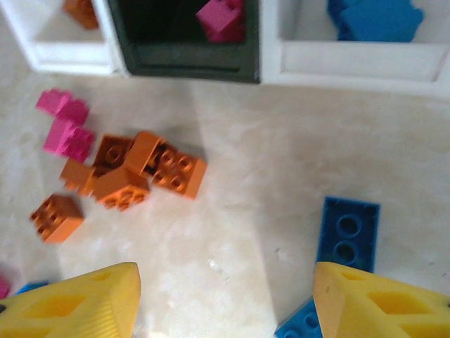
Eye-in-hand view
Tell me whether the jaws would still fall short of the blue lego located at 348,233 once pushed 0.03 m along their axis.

yes

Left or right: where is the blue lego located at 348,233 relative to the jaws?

right

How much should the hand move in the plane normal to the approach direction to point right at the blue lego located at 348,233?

right by 0.074 m / down by 0.033 m

